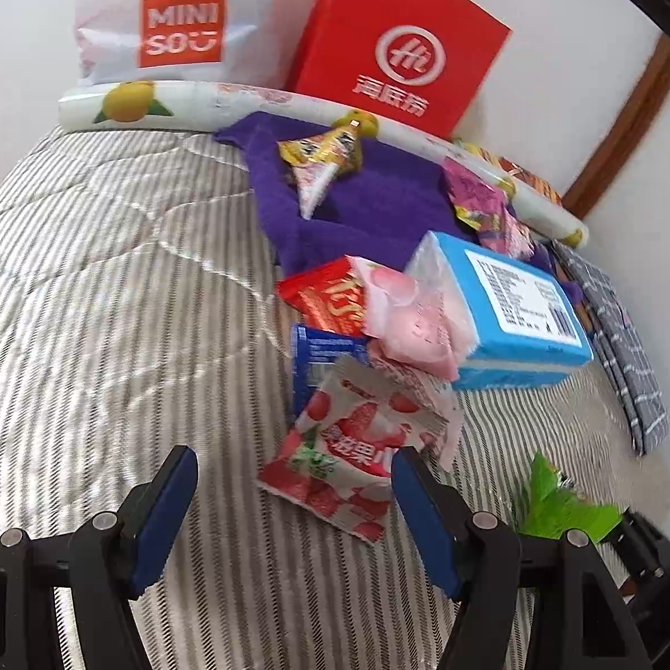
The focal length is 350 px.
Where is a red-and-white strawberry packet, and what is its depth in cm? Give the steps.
Pixel: (345, 449)
Edges: (315, 514), (392, 381)
Span in pixels = sqrt((392 - 315)^2 + (514 - 381)^2) = 154 px
Real span: about 6.9 cm
Distance from the camera = focal length * real span / span in pixels = 350 * 6.9 / 154 = 15.7 cm
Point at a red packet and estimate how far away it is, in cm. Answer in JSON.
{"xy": [329, 301], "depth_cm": 18.8}
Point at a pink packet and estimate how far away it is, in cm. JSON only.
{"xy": [414, 320], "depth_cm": 15.9}
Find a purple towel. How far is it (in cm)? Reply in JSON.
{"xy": [356, 196], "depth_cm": 30.0}
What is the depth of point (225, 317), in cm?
19.2
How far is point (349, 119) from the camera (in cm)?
30.4
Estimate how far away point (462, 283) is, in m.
0.18
